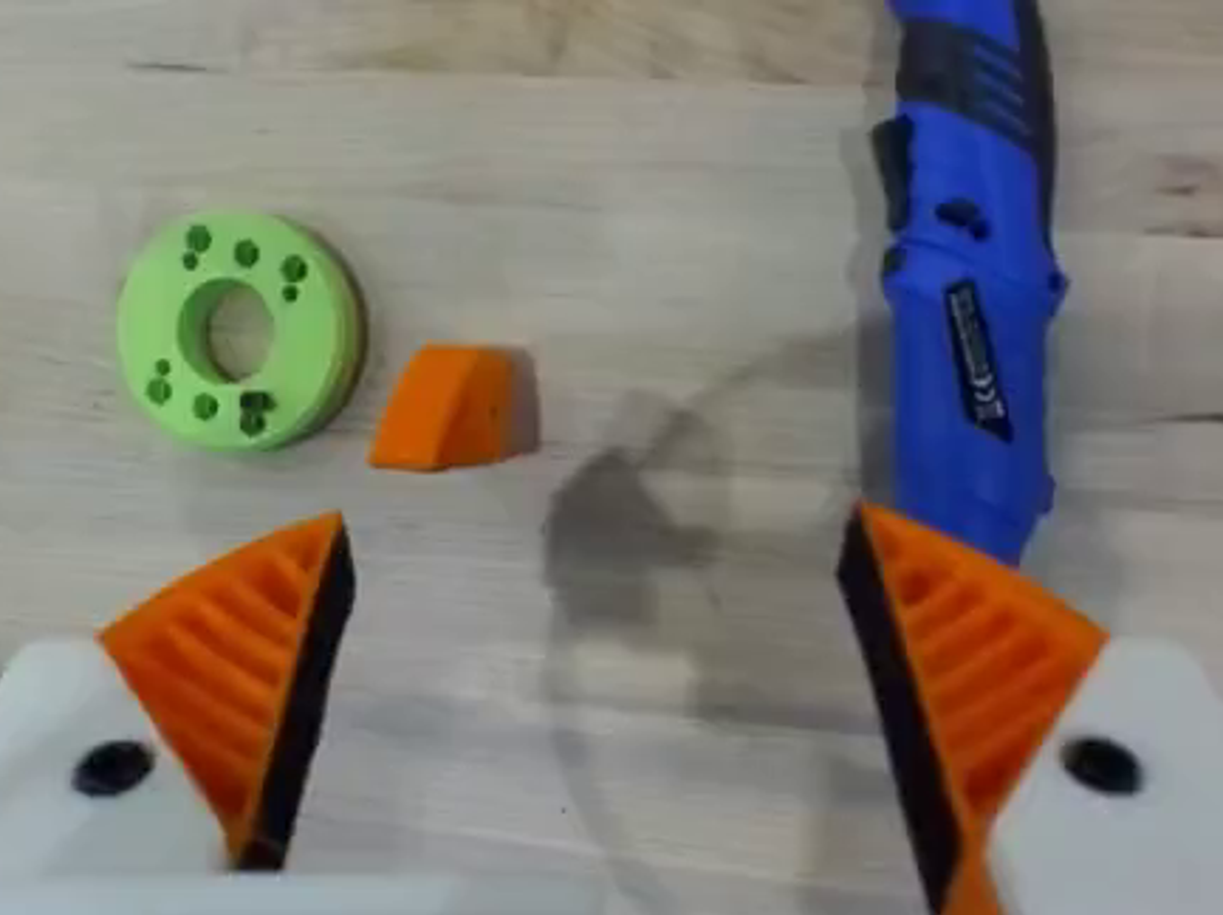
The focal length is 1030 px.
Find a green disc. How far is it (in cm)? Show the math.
Pixel: (218, 252)
Opposite edges: (120, 330), (360, 330)
Size in pixels = 360 − 120 = 240 px
Actual size ≈ 8.9 cm
Depth = focal length × actual size / size in pixels = 1030 × 8.9 / 240 = 38.2 cm
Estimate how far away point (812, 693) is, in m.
0.365
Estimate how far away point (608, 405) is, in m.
0.370
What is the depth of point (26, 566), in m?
0.411
